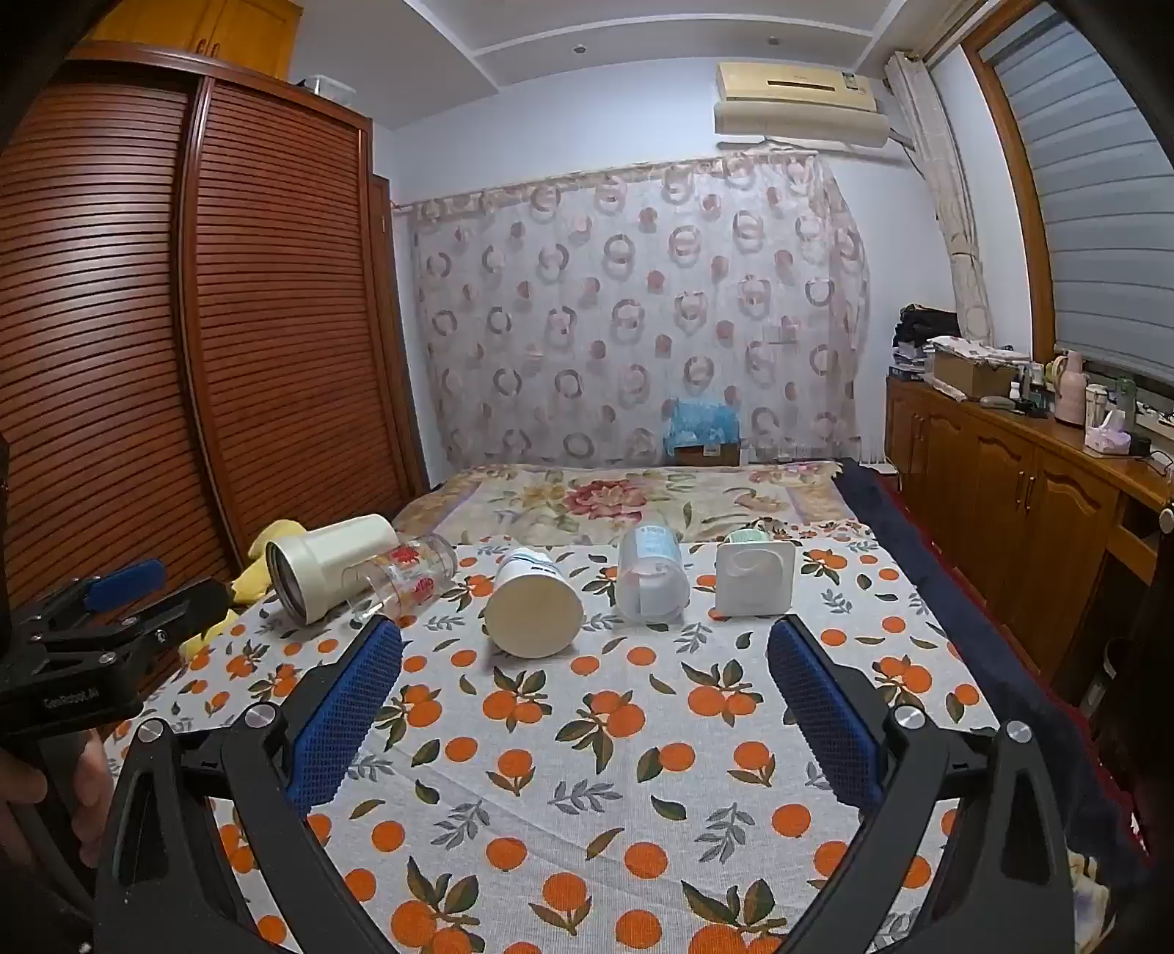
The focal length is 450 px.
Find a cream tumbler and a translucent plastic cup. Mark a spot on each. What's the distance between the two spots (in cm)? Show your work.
Cream tumbler: at (322, 569), depth: about 37.3 cm
Translucent plastic cup: at (650, 577), depth: about 34.4 cm
Difference across the image: about 29.9 cm
Depth difference = 37.3 - 34.4 = 2.9 cm
Distance = sqrt(difference across the image^2 + depth difference^2) = sqrt(29.9^2 + 2.9^2) = 30.0 cm
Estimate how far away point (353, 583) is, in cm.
41.0
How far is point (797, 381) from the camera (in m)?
1.97
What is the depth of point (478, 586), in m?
0.44
